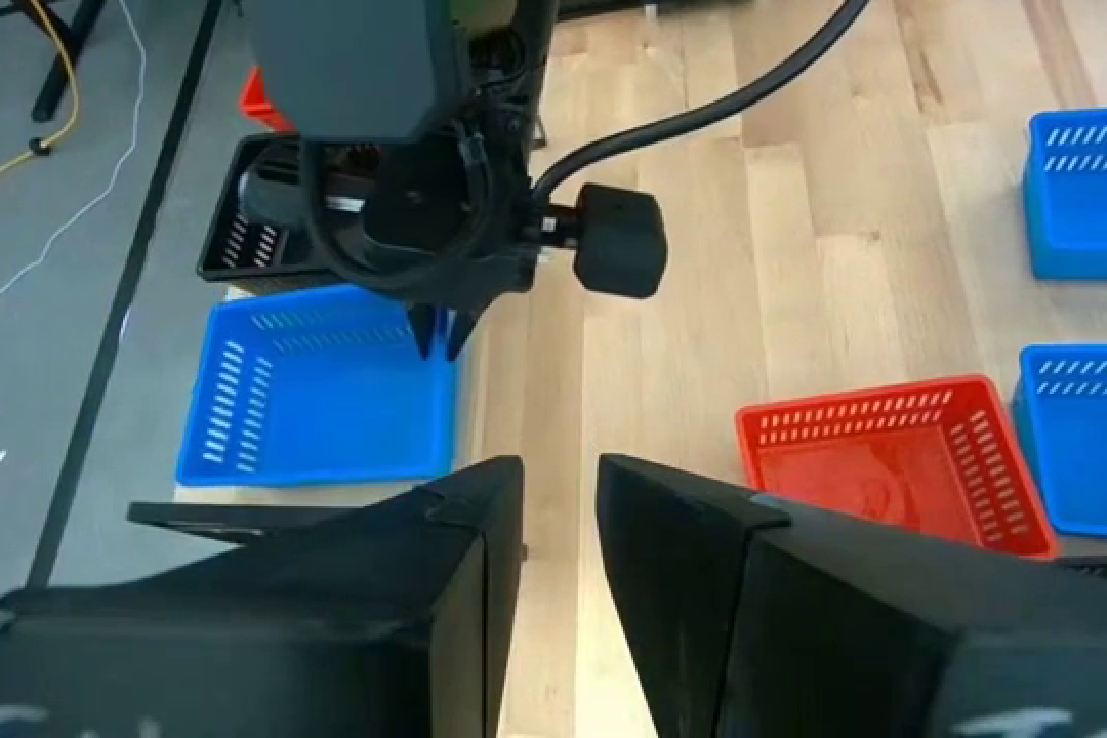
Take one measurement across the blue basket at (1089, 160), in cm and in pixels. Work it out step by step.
Physical size ≈ 12.3 cm
Edge pixels: (1086, 111), (1086, 277)
Apparent size = 277 - 111 = 166 px
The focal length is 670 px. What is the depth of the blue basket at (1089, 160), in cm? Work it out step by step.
Distance from the camera = focal length × physical size / apparent size = 670 × 12.3 / 166 = 49.6 cm
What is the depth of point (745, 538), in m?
0.063
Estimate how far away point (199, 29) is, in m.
2.341
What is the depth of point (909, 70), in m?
0.597
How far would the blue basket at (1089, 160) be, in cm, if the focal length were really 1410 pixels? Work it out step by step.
Distance from the camera = focal length × physical size / apparent size = 1410 × 12.3 / 166 = 104.5 cm
